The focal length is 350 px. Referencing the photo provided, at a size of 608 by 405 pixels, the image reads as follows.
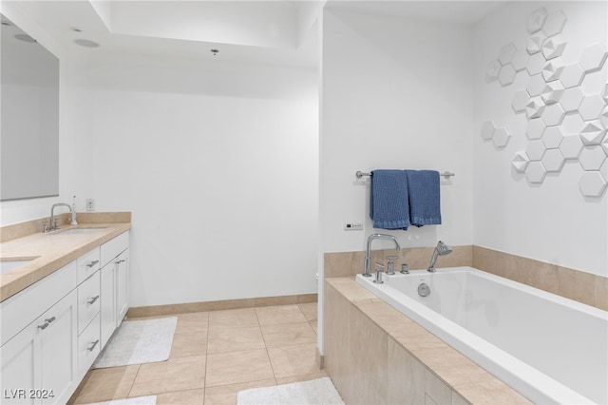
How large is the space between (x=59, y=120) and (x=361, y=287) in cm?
271

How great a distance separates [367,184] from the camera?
2447 millimetres

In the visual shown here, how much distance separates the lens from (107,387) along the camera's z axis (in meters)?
2.16

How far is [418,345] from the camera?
1372 millimetres

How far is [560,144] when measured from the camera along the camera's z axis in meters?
1.93

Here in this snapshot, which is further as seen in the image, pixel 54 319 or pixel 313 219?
pixel 313 219

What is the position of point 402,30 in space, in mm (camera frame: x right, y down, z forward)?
(704, -1228, 2482)

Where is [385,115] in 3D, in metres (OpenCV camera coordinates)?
(0.58, -0.62, 2.47)

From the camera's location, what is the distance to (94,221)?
3.19m

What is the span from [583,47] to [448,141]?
3.09ft

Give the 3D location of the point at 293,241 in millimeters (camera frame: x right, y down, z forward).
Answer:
(-116, 408, 3674)

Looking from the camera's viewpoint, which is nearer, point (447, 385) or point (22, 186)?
point (447, 385)

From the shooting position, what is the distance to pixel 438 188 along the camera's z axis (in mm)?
2479

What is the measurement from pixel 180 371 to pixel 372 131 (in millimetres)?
2109

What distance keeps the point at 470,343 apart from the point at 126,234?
9.51ft

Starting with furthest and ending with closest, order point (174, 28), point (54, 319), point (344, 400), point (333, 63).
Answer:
point (174, 28) > point (333, 63) > point (344, 400) > point (54, 319)

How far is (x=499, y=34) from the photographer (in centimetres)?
239

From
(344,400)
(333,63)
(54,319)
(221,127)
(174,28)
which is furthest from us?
(221,127)

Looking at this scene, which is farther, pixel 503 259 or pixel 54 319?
pixel 503 259

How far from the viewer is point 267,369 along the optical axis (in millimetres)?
2367

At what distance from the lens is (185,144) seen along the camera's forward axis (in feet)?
11.1

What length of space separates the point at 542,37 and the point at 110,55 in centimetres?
342

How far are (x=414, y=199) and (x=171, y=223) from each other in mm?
2284
